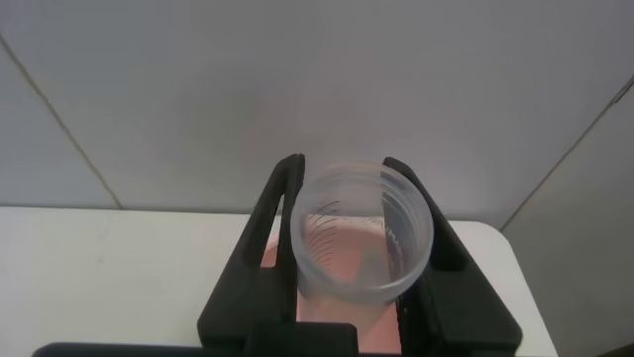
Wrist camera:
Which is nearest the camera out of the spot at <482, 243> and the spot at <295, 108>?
the spot at <295, 108>
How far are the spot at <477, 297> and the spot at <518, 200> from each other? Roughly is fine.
roughly 28 centimeters
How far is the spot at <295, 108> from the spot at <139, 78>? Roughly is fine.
roughly 11 centimeters
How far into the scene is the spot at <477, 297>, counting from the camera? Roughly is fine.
roughly 7 centimeters
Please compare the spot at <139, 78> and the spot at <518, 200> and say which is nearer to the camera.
the spot at <139, 78>
